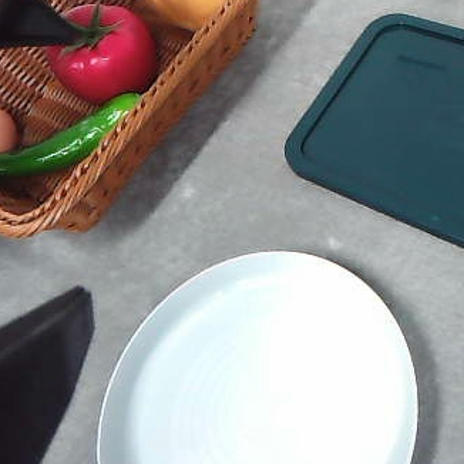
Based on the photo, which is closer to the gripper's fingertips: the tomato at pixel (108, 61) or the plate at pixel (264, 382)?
The plate
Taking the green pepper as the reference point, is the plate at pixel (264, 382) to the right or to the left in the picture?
Right
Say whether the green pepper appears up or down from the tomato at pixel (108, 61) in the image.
Down
